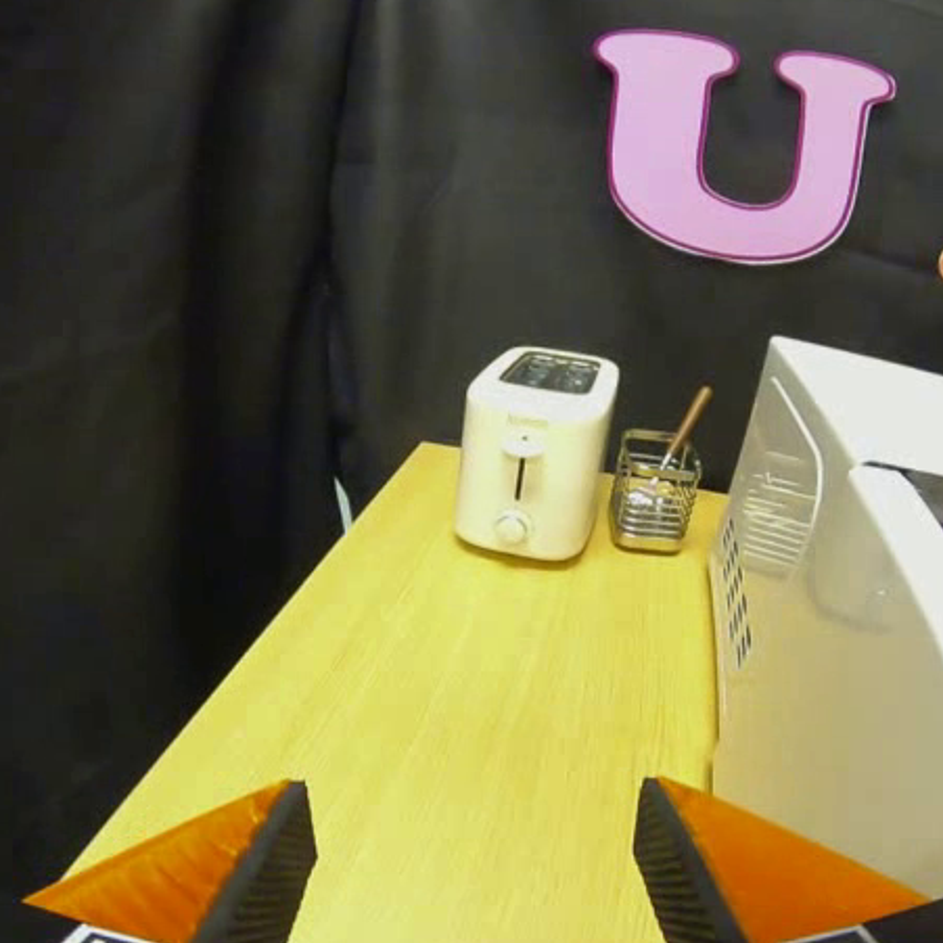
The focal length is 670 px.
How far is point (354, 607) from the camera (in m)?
0.516
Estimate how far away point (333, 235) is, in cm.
73.6
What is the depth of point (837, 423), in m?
0.322
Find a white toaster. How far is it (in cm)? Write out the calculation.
Location: (540, 396)
Opposite edges: (464, 442), (604, 463)
Size in the image = √((604 - 464)² + (463 - 442)²) = 142 px
Physical size ≈ 12.2 cm
Depth = focal length · physical size / size in the image = 670 · 12.2 / 142 = 57.6 cm
